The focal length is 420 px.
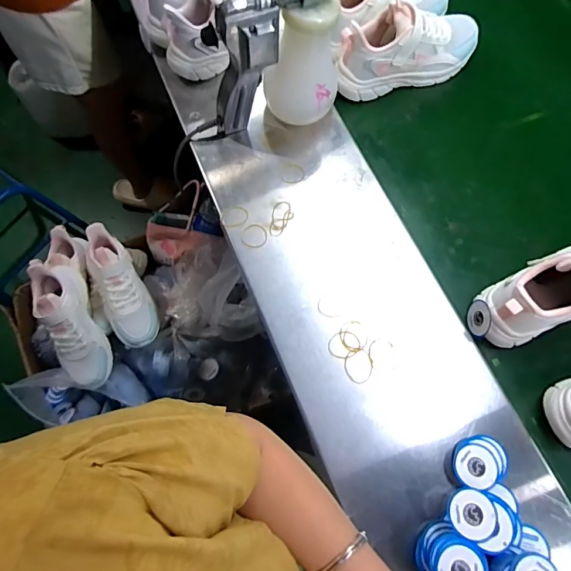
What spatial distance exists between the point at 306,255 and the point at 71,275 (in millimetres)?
486

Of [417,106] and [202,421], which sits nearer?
[202,421]

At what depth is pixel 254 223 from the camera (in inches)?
23.24

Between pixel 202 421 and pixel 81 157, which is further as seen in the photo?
pixel 81 157

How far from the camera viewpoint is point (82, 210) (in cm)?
140.7

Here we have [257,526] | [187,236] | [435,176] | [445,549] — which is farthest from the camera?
[187,236]

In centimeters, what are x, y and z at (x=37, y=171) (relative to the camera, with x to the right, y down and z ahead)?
(-84.2, -38.7, 142.7)

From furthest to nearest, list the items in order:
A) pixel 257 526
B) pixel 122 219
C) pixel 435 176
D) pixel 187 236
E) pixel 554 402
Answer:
pixel 122 219 → pixel 187 236 → pixel 435 176 → pixel 554 402 → pixel 257 526

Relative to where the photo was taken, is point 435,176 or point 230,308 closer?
point 435,176

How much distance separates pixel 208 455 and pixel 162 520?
0.068 meters

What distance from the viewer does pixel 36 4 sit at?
0.851 meters

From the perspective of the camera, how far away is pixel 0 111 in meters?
1.369

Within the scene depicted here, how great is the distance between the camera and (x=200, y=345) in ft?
2.908

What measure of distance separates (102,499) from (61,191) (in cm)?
147.7

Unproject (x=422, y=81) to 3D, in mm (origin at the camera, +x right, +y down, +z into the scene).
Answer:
(230, -343, 707)

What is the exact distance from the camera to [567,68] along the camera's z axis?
0.763 m

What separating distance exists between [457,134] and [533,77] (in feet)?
0.701

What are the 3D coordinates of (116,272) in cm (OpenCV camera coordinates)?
(-32.8, -2.6, 81.6)

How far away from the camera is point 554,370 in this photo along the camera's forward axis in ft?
1.779

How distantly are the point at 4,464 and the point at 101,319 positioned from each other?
73.5 cm

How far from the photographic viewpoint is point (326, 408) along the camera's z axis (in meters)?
0.494

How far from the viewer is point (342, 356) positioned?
0.520 metres

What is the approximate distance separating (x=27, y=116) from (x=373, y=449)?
5.069 ft
